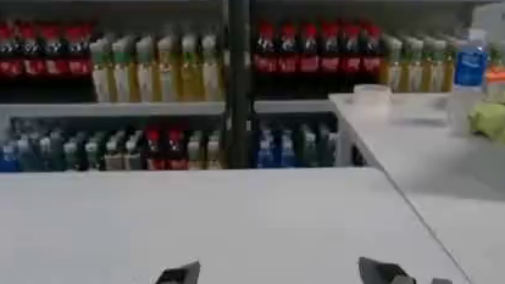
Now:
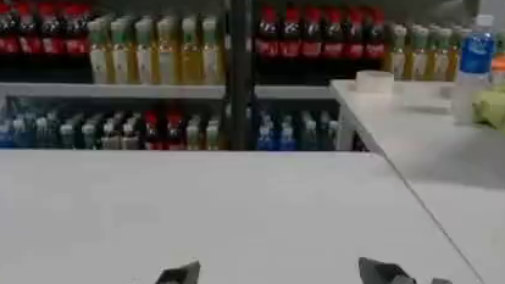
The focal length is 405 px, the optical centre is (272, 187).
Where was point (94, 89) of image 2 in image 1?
[97, 108]
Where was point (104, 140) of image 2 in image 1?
[107, 158]
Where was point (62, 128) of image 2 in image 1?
[66, 147]
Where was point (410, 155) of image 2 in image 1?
[408, 168]
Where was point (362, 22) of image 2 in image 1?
[358, 36]
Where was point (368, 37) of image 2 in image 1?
[365, 50]
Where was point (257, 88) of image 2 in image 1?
[257, 103]
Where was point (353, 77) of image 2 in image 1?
[350, 91]
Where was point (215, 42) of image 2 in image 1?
[214, 59]
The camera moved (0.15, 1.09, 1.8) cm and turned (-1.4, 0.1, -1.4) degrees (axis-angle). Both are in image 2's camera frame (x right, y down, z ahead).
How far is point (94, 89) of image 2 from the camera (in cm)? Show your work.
Match in image 1: (97, 108)
Lens distortion: small
Without the rotation = (97, 108) rotated by (1.4, -0.1, 1.4) degrees = (97, 93)
Shift in y = 93 − 89 = 4 px, too small to triangulate
Depth ≈ 130.6 cm
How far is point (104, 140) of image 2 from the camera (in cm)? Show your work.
Match in image 1: (107, 158)
Lens distortion: small
Without the rotation = (107, 158) rotated by (1.4, -0.1, 1.4) degrees = (107, 144)
Shift in y = 144 − 140 = 4 px, too small to triangulate
Depth ≈ 138.0 cm
